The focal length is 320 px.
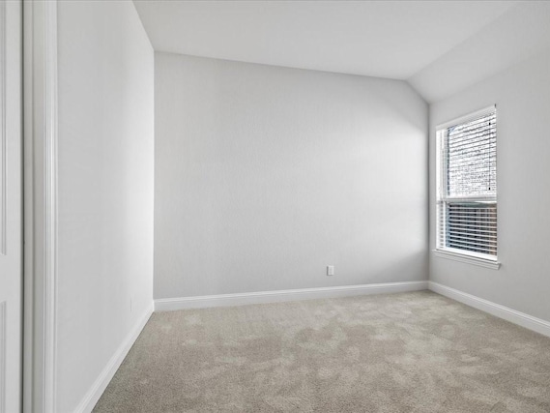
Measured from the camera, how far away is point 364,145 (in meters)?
4.12

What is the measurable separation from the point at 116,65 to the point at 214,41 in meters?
1.31

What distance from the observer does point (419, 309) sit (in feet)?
11.4

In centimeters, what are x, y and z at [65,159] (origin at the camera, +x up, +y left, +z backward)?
(22, 99, -155)

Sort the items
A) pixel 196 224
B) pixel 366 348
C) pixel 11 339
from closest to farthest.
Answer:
1. pixel 11 339
2. pixel 366 348
3. pixel 196 224

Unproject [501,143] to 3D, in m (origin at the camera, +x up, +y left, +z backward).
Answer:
(0.65, -2.34, -3.25)

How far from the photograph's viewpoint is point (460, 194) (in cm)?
384

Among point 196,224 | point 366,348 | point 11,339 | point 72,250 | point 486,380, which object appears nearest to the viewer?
point 11,339

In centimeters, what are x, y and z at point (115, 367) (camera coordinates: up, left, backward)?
(-110, 109, -223)

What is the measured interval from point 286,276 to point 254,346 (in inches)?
51.4

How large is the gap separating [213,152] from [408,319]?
2.73 metres

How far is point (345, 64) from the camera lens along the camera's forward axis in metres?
3.78

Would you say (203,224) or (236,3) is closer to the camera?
(236,3)

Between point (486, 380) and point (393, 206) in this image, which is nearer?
point (486, 380)

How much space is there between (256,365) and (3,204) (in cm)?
181

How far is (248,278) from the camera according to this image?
375 centimetres

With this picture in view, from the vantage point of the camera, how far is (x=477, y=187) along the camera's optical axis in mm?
3601

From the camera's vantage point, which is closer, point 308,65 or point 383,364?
point 383,364

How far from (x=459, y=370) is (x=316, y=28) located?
309cm

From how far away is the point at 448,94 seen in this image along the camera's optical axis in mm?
3928

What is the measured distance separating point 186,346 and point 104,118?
1.83 meters

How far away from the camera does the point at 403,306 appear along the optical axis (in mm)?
3610

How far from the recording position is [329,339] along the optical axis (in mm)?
2735
